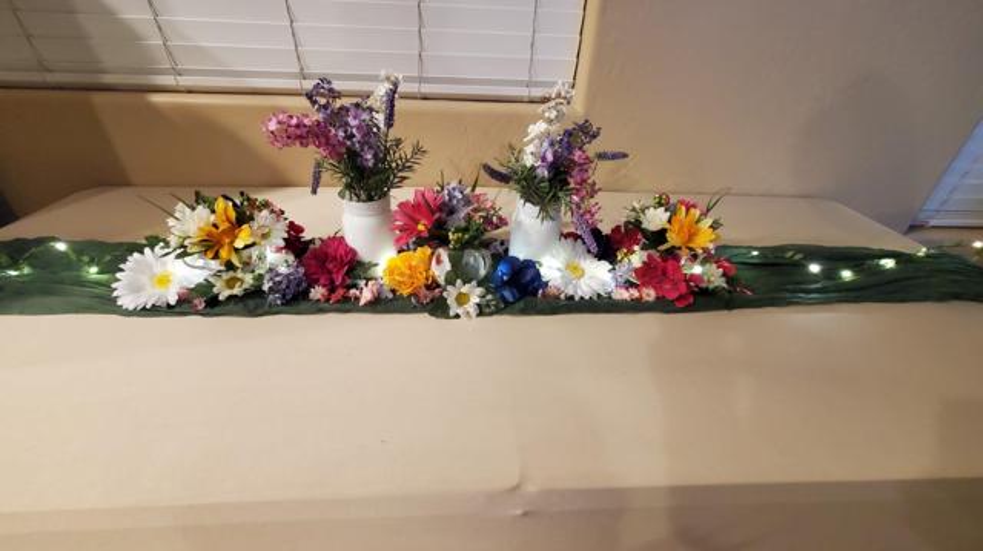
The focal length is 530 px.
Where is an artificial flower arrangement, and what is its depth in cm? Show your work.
Location: (426, 257)
Endpoints: (122, 266), (725, 261)
Size in the image = sqrt((725 - 122)^2 + (266 - 261)^2) = 603 px
Physical size: about 89.4 cm
Depth = focal length * physical size / size in the image = 530 * 89.4 / 603 = 78.6 cm
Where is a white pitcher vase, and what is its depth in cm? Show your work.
Location: (369, 230)
Endpoints: (360, 203), (383, 266)
Size in the image = sqrt((383 - 360)^2 + (266 - 203)^2) = 67 px
Physical size: about 9.9 cm
Depth = focal length * physical size / size in the image = 530 * 9.9 / 67 = 78.3 cm
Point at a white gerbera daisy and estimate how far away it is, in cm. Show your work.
Location: (154, 280)
Endpoints: (112, 290), (208, 270)
Size in the image = sqrt((208 - 112)^2 + (290 - 270)^2) = 98 px
Physical size: about 14.2 cm
Depth = focal length * physical size / size in the image = 530 * 14.2 / 98 = 76.8 cm
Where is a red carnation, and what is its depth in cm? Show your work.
Location: (664, 278)
Endpoints: (642, 263), (691, 300)
Size in the image = sqrt((691 - 642)^2 + (300 - 263)^2) = 61 px
Physical size: about 9.5 cm
Depth = focal length * physical size / size in the image = 530 * 9.5 / 61 = 82.5 cm
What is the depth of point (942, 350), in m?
0.787
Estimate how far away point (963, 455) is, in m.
0.638
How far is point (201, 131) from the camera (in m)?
1.061
